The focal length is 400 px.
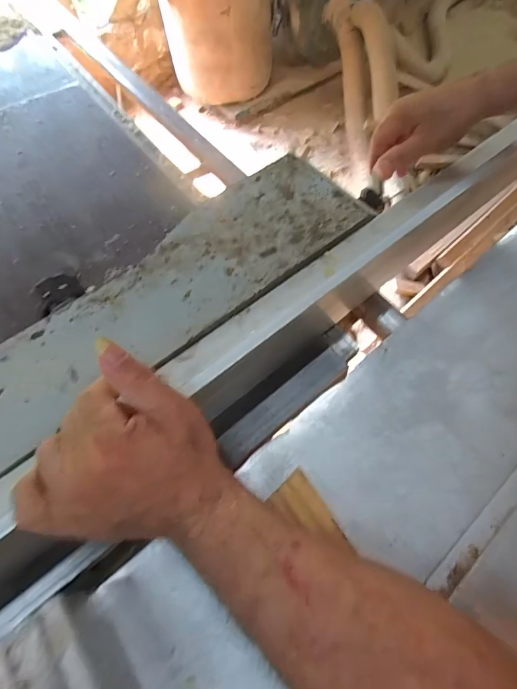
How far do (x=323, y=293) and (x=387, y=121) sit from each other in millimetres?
224

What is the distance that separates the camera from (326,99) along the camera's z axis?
160.3 centimetres

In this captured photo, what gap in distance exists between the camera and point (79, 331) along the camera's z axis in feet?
1.173

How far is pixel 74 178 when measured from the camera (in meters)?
0.512

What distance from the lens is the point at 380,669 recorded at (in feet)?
0.751

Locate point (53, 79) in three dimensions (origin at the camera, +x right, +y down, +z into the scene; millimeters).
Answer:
(-327, -427, 598)

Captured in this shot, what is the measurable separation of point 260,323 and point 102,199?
296 mm

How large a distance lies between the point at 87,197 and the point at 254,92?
1.412 m

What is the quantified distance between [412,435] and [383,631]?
0.506 ft

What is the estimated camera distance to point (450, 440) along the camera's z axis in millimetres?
350

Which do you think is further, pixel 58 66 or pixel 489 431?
pixel 58 66

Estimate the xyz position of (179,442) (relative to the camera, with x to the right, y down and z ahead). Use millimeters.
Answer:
(-47, 56, 271)

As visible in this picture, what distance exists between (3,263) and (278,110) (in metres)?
1.598

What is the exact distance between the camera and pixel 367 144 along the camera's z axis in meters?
1.535

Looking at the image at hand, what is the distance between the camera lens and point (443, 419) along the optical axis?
357 millimetres

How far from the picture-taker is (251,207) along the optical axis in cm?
39.6

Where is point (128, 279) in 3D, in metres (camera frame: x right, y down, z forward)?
(-0.118, -0.065, 0.375)

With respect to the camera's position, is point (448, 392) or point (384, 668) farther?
point (448, 392)

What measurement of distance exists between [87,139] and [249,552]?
0.549 meters

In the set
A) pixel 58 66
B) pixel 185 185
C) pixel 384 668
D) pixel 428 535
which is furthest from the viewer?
pixel 58 66

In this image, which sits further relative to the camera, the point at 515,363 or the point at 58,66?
the point at 58,66

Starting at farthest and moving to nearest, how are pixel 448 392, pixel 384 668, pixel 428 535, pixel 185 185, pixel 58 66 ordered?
pixel 58 66 > pixel 185 185 > pixel 448 392 > pixel 428 535 > pixel 384 668

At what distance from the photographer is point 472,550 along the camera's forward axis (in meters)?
0.336
